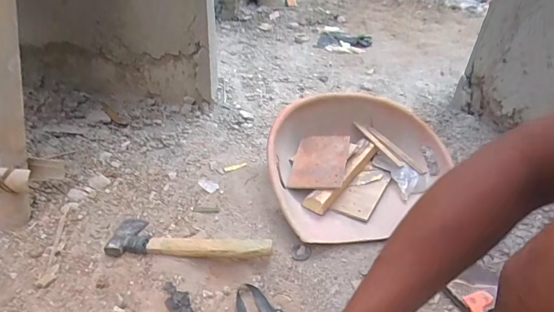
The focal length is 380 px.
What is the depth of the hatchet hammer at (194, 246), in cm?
75.4
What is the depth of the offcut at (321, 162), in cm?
91.8
